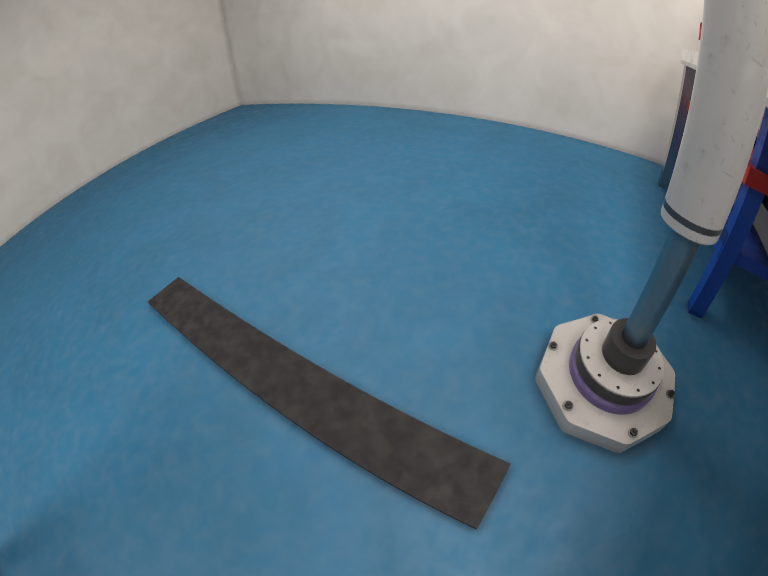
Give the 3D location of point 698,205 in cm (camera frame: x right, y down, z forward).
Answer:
(46.1, -12.1, 38.0)

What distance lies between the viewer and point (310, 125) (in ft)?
8.041

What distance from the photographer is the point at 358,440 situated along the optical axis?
70.0 centimetres

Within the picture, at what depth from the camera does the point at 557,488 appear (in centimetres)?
58.4

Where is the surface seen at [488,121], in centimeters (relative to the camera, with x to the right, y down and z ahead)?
(72.5, -115.5, 226.1)

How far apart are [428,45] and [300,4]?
1.285 meters

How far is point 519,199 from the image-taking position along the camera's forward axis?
1408mm

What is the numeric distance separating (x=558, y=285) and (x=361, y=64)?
245.3 centimetres

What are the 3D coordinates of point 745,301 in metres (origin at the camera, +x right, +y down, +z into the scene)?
(1.332, 0.050, 0.858)

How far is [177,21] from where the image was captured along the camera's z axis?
8.123 feet

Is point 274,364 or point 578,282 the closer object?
point 274,364

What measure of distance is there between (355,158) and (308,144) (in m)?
0.462

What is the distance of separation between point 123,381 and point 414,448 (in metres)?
0.842

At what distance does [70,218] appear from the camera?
1.860 m

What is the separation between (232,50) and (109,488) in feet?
13.413

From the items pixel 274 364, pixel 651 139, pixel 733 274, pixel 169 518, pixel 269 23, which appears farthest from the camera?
pixel 269 23

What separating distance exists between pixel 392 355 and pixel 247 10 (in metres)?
3.691

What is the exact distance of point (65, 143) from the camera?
210.6 cm

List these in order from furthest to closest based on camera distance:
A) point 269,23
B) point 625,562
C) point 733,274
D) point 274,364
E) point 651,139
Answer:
point 269,23
point 651,139
point 733,274
point 274,364
point 625,562

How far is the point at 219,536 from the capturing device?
21.70 inches

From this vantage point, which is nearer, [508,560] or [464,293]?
[508,560]

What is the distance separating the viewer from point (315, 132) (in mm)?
2295
